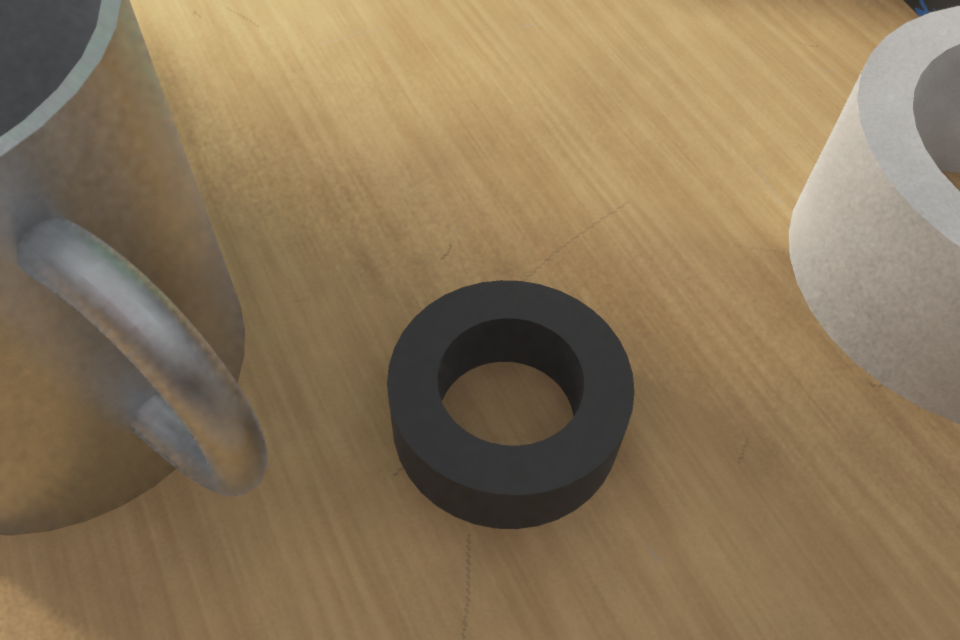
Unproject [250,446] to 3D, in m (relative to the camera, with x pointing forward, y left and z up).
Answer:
(0.133, 0.036, -0.020)

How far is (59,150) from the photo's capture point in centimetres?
12.0

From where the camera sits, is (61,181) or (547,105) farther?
(547,105)

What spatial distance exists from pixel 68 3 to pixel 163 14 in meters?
0.13

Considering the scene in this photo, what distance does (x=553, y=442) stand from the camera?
174 millimetres

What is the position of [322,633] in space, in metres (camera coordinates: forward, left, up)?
(0.169, 0.032, -0.063)

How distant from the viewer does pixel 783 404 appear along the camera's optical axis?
0.663ft

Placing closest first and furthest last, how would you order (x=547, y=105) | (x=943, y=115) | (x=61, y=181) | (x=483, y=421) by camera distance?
(x=61, y=181), (x=483, y=421), (x=943, y=115), (x=547, y=105)

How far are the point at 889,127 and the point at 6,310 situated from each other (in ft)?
0.59

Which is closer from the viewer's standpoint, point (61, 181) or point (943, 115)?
point (61, 181)

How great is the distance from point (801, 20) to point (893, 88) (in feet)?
0.34

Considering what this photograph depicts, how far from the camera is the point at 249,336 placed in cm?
20.9

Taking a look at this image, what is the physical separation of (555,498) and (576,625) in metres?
0.03

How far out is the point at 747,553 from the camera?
0.594 feet

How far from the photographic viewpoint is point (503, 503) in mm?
171

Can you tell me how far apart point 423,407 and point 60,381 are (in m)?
0.07

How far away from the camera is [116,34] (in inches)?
5.04

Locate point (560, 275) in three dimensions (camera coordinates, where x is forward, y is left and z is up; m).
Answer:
(0.223, -0.021, 0.012)

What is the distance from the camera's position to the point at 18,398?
14.2cm

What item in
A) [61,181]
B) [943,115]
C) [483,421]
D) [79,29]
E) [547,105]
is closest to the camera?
[61,181]

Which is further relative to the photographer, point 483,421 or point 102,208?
point 483,421

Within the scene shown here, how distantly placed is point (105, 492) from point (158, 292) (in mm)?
77

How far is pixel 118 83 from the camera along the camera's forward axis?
0.13 meters
